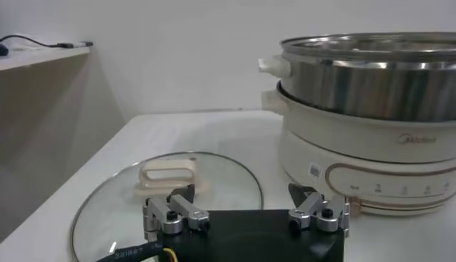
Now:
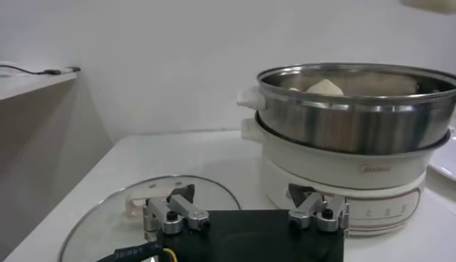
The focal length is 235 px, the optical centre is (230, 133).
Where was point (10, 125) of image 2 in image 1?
[26, 102]
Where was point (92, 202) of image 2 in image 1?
[105, 176]
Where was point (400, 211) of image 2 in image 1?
[442, 189]
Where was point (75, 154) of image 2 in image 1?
[89, 132]
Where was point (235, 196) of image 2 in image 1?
[254, 174]
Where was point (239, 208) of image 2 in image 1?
[256, 184]
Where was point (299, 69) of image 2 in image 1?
[326, 40]
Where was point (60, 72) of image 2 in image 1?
[72, 46]
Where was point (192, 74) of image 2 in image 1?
[208, 49]
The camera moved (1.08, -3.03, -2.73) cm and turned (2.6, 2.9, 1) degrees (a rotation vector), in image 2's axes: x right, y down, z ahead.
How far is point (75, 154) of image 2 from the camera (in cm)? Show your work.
Same point in image 1: (89, 132)
Lens distortion: small
Corrected for the turn = (89, 132) rotated by (-2.6, -2.9, -1) degrees = (72, 145)
Parallax in y = 145 − 154 = -9 px, too small to triangulate
Depth ≈ 76.6 cm
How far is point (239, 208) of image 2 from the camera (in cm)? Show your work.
Same point in image 1: (256, 184)
Lens distortion: small
Corrected for the turn = (256, 184) rotated by (-2.6, -2.9, -1) degrees = (245, 195)
Parallax in y = 195 − 208 = -13 px
Pixels from centre = 195 − 133 = 62 px
Depth = (focal length × move down − pixels from centre × move ahead) ÷ parallax = (235 × (-3.03) − 62 × (-2.73)) ÷ (-13) = (-712.05 − (-169.26)) ÷ (-13) = -542.79 ÷ (-13) = 41.8 cm
